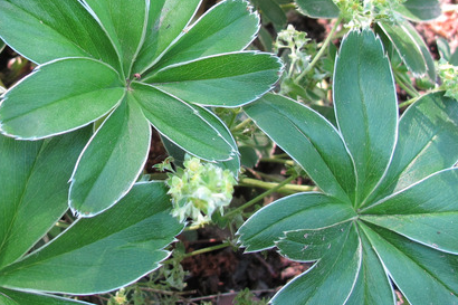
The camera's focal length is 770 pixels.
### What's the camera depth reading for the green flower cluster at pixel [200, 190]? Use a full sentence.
The green flower cluster at pixel [200, 190] appears at a camera distance of 12.0 cm.

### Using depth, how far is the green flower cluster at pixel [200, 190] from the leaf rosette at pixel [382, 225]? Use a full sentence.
The actual distance between the green flower cluster at pixel [200, 190] and the leaf rosette at pixel [382, 225] is close to 4.4 cm.

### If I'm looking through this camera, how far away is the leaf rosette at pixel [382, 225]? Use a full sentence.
The distance between the lens and the leaf rosette at pixel [382, 225] is 14.5 cm.

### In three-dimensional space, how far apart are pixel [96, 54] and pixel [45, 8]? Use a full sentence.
The real-world distance between pixel [96, 54] and pixel [45, 8] is approximately 1.2 cm.

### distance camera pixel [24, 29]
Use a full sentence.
Measured from the camera, pixel [24, 29] is 12.9 cm away.

